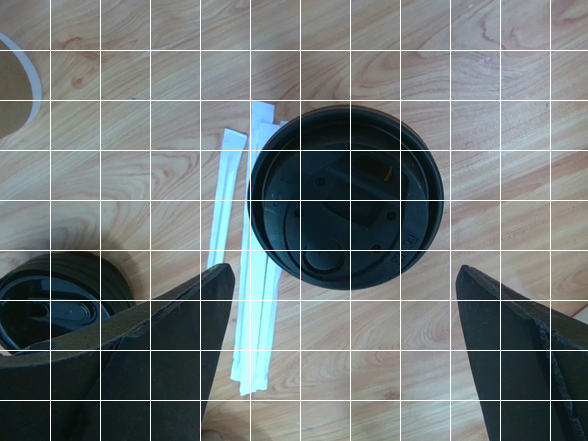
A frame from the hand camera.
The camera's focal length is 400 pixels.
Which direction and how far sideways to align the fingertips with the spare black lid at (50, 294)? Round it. left: 0.21 meters
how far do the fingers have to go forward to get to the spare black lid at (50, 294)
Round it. 0.06 meters
